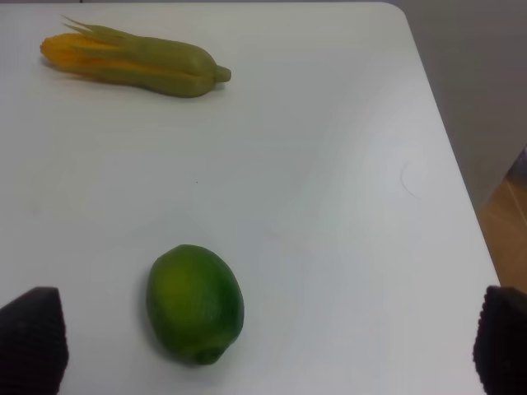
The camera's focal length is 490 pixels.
| the lime width, estimated | 0.062 meters |
| the lime depth value | 0.319 meters |
